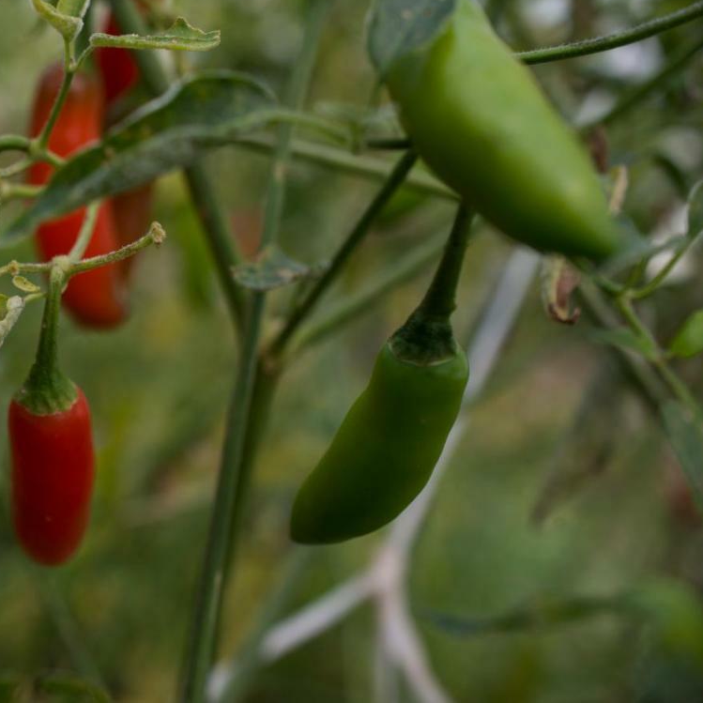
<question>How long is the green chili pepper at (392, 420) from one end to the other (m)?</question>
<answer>About 0.063m</answer>
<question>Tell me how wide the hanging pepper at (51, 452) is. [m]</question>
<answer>About 0.016m</answer>
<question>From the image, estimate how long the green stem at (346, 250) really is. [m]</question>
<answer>About 0.047m</answer>
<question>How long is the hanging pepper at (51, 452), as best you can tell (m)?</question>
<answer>About 0.059m</answer>
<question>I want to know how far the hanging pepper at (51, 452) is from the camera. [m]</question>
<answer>About 0.284m</answer>
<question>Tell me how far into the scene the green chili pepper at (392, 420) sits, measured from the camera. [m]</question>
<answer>About 0.250m</answer>
